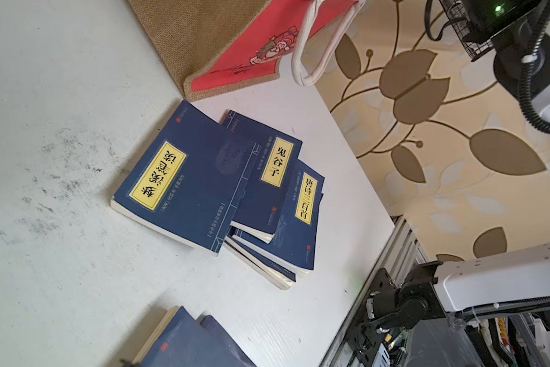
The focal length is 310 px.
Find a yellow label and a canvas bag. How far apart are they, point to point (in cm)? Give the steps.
Yellow label: at (154, 183), depth ~ 37.1 cm
Canvas bag: at (226, 0), depth ~ 38.7 cm
Gap across the image ~ 22.6 cm
Depth gap = 38.7 - 37.1 = 1.6 cm
Straight-line distance = sqrt(gap across the image**2 + depth gap**2) = sqrt(22.6**2 + 1.6**2) = 22.7 cm
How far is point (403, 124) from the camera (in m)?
0.748
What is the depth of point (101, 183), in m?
0.346
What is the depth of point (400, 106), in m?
0.738
